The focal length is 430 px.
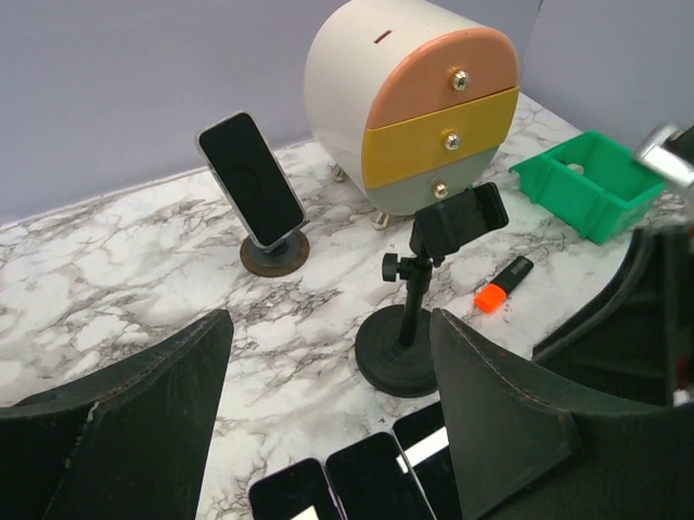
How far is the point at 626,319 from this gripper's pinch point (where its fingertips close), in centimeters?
17.2

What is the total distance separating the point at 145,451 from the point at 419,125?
0.460 metres

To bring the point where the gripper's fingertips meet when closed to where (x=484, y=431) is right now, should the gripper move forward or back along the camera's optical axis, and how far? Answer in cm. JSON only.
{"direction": "back", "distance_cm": 5.9}

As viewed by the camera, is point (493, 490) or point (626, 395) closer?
point (493, 490)

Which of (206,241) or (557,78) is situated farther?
(557,78)

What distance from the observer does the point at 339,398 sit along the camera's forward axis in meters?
0.446

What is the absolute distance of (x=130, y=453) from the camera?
80 mm

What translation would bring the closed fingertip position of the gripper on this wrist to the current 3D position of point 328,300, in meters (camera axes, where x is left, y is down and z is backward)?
(0.021, 0.025, -0.380)

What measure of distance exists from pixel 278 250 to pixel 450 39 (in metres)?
0.322

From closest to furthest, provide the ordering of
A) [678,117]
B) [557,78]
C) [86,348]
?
[86,348] < [678,117] < [557,78]

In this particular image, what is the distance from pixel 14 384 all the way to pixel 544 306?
614 millimetres

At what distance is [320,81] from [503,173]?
13.39 inches

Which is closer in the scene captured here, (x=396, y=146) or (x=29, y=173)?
(x=396, y=146)

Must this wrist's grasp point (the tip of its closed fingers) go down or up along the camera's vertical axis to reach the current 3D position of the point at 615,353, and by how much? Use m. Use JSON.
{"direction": "down", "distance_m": 0.030}

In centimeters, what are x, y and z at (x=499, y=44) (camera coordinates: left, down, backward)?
(-16.6, -24.7, -47.1)

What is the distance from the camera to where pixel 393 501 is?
0.375m

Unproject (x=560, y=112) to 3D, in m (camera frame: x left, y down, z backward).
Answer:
(-0.421, -0.308, -0.846)

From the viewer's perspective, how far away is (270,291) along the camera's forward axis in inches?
21.15

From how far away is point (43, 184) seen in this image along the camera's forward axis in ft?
2.041

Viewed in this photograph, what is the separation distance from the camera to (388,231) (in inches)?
23.89

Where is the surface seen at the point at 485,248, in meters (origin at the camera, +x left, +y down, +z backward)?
(-0.185, -0.023, -0.585)

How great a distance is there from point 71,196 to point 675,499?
779mm

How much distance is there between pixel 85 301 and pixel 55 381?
0.108 metres

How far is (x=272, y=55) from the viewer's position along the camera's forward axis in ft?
2.101

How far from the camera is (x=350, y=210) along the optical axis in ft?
2.090

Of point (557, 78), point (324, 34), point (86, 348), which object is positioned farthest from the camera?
point (557, 78)

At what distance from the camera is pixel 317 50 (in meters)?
0.530
